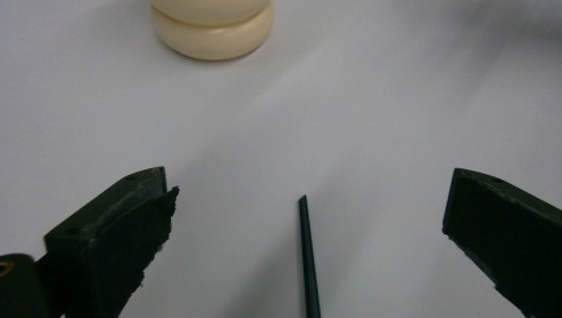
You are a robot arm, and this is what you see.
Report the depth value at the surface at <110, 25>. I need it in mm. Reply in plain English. The surface at <110, 25> is at a depth of 254 millimeters.
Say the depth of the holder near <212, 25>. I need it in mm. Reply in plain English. The distance from the camera to the holder near <212, 25> is 209 millimeters.
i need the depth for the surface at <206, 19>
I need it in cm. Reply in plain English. In this image, the depth of the surface at <206, 19> is roughly 20.1 centimeters.
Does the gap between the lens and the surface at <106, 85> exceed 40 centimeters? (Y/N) N
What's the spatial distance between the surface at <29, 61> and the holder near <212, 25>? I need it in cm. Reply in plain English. The estimated distance from the holder near <212, 25> to the surface at <29, 61> is 15.2 centimeters.
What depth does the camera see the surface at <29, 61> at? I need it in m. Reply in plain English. In camera coordinates, the surface at <29, 61> has a depth of 0.227 meters.
